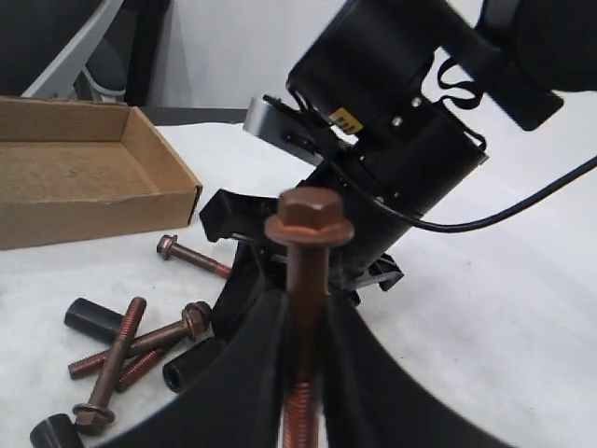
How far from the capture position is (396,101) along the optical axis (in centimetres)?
20.6

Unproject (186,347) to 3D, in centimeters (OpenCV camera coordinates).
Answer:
(-7.0, 8.8, 28.5)

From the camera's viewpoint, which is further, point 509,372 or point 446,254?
point 446,254

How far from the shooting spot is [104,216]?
1.089ft

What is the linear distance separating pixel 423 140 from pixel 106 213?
0.754 feet

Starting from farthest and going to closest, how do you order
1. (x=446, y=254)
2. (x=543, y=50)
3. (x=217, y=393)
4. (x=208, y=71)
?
(x=208, y=71) > (x=446, y=254) > (x=543, y=50) > (x=217, y=393)

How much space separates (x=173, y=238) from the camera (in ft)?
1.150

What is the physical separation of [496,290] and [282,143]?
1.051 ft

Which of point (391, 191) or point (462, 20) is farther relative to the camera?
point (391, 191)

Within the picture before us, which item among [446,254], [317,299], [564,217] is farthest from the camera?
[564,217]

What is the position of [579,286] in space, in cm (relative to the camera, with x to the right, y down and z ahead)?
(32.3, 9.4, 53.6)

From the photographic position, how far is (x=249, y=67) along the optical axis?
3.724ft

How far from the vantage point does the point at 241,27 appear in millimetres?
1127

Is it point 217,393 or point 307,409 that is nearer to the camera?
point 217,393

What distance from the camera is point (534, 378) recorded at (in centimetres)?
36.9

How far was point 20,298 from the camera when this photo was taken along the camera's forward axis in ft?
0.920

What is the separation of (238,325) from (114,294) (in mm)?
94

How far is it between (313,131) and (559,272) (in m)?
0.447

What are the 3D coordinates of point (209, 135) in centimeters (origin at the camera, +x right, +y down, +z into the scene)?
(-11.1, -8.4, 56.8)

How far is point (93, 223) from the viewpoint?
1.088 ft

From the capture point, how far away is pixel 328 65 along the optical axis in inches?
7.85

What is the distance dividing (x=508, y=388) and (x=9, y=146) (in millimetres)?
454

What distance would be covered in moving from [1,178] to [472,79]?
0.353 meters
